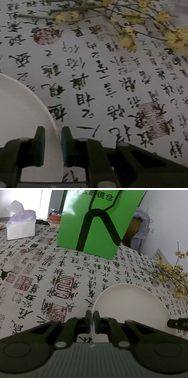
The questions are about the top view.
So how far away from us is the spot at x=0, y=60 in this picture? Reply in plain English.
The distance between the lens and the spot at x=0, y=60 is 228 millimeters.
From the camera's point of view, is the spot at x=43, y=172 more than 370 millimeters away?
Nope
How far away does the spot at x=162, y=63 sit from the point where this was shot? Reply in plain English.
The range from the camera to the spot at x=162, y=63 is 309 millimeters.
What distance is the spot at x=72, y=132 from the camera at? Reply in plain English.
The estimated depth of the spot at x=72, y=132 from the camera is 207 millimeters.
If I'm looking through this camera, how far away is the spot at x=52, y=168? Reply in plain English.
The distance from the camera to the spot at x=52, y=168 comes out to 147 millimeters.
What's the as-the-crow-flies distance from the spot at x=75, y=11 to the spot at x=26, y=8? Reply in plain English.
Measured point to point, the spot at x=75, y=11 and the spot at x=26, y=8 are 94 millimeters apart.
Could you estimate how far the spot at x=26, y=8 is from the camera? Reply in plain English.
From where the picture was taken, the spot at x=26, y=8 is about 297 millimeters away.
